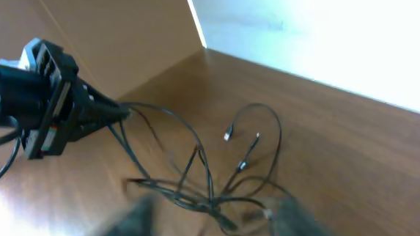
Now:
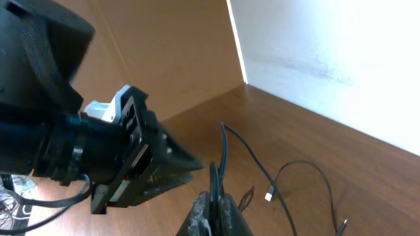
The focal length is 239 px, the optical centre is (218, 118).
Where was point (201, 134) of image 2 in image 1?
[161, 103]
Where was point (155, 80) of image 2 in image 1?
[105, 51]
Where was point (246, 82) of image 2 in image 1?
[205, 46]
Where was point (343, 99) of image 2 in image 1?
[299, 51]
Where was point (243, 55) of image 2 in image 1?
[198, 17]
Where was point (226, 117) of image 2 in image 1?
[186, 84]
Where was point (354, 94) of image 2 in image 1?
[308, 44]
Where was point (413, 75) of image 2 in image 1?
[360, 18]
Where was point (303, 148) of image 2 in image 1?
[264, 104]
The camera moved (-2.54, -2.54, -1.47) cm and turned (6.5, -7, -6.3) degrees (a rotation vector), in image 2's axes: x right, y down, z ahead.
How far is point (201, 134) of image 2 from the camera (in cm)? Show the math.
Same point in image 1: (161, 103)
Lens distortion: small
Without the rotation = (161, 103) rotated by (-6.5, 7, 6.3) degrees = (192, 126)
Parallax in x = 192 − 201 = -9 px, too small to triangulate
Depth by eye ≈ 73.5 cm
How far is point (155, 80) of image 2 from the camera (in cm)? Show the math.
Same point in image 1: (105, 51)
Lens distortion: small
Without the rotation = (105, 51) rotated by (-6.5, 7, 6.3) degrees = (147, 72)
Parallax in x = 147 − 155 = -8 px, too small to triangulate
Depth by eye ≈ 80.2 cm
